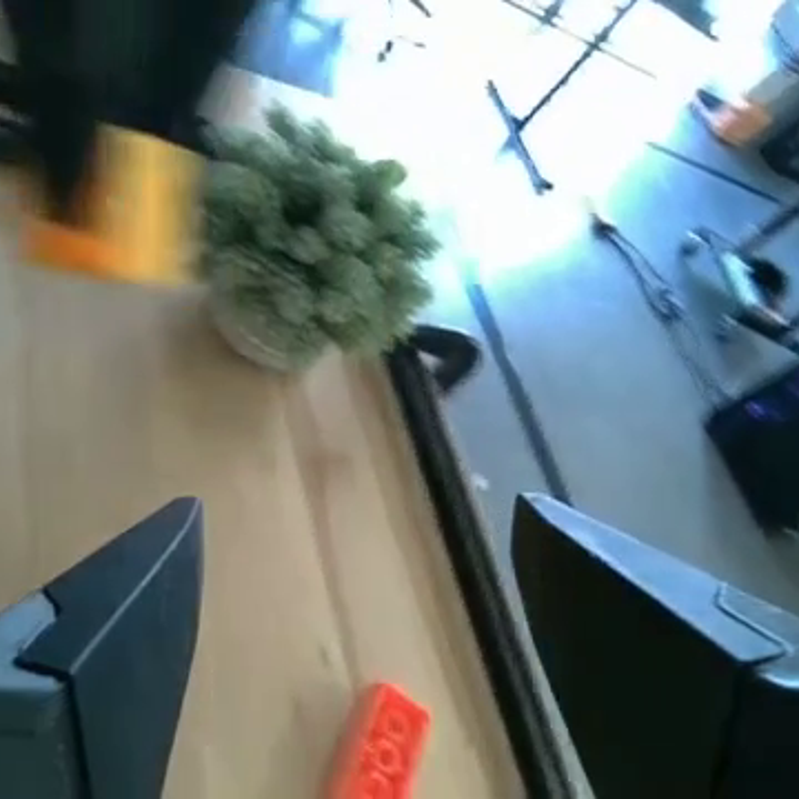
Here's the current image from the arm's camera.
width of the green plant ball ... 4.9 inches
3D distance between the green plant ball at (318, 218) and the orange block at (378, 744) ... 10.3 inches
